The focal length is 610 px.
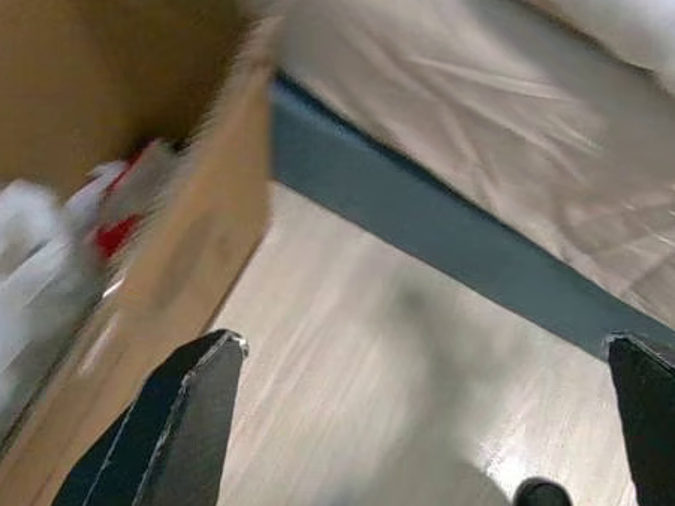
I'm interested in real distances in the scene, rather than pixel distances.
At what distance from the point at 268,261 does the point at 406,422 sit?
10.20 inches

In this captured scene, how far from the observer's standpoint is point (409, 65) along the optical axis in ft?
1.526

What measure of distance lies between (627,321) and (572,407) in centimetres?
20.8

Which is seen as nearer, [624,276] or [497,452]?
[624,276]

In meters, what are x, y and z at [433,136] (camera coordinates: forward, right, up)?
(0.511, 0.080, 0.097)

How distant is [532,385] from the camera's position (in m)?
0.735

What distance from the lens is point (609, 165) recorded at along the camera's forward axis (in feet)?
1.406

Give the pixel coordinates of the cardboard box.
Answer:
(187, 232)

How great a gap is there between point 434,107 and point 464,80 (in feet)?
0.139

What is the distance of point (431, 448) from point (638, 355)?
2.103 feet

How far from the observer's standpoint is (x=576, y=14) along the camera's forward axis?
1.137ft

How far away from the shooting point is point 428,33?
43.7cm

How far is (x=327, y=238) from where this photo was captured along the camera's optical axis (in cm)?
78.9

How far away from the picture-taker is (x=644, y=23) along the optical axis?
1.073 ft

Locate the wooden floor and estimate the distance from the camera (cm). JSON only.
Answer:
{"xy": [382, 425], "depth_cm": 70.6}

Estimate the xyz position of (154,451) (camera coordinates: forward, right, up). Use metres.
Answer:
(0.074, -0.022, -0.024)

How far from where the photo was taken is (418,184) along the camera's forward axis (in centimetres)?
57.9

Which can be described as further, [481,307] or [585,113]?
[481,307]

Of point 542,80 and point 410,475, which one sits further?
point 410,475
